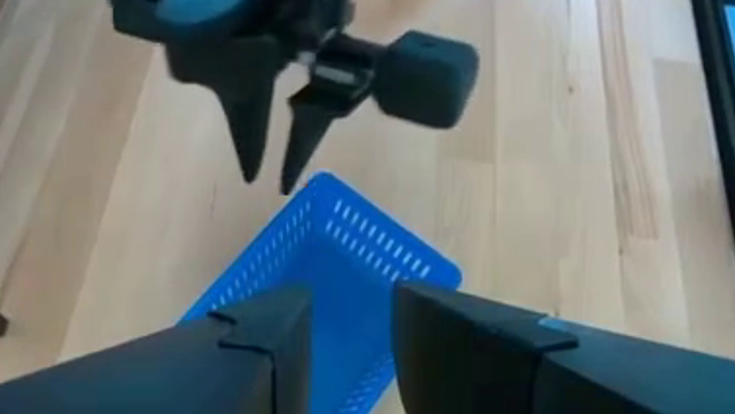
<question>The distance from the gripper fingertips to the blue basket located at [334, 248] is what? A rough figure will do.</question>
<answer>0.35 metres</answer>
